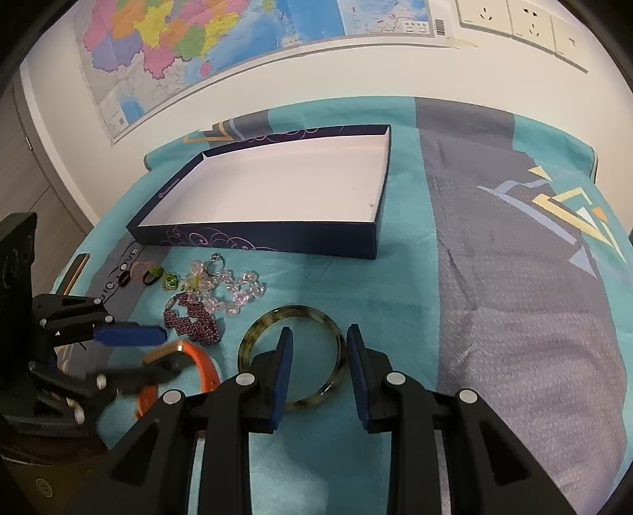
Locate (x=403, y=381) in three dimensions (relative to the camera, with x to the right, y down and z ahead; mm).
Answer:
(29, 37, 74)

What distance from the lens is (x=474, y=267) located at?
0.136m

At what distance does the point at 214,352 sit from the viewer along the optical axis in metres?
0.141

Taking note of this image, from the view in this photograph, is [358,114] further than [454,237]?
Yes

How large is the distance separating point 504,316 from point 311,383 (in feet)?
0.386

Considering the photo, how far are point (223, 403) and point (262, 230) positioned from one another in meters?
0.126

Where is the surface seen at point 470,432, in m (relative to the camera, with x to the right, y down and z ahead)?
(0.043, 0.045, 0.048)

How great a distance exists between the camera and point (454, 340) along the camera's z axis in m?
0.112

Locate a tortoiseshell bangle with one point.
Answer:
[253, 341]

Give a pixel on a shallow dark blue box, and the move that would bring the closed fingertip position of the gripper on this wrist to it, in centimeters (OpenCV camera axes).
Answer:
(257, 242), offset (-4.7, -6.1, 5.1)

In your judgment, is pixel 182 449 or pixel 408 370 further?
pixel 408 370

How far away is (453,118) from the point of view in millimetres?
271

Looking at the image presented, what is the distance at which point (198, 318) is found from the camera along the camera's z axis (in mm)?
160

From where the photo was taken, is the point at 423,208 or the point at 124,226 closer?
the point at 423,208

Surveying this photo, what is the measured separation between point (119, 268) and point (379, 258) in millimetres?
308

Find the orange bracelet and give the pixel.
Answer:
(198, 359)

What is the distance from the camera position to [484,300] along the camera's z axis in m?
0.120

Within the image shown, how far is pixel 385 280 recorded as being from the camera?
5.78 inches

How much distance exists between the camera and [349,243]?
0.504 ft
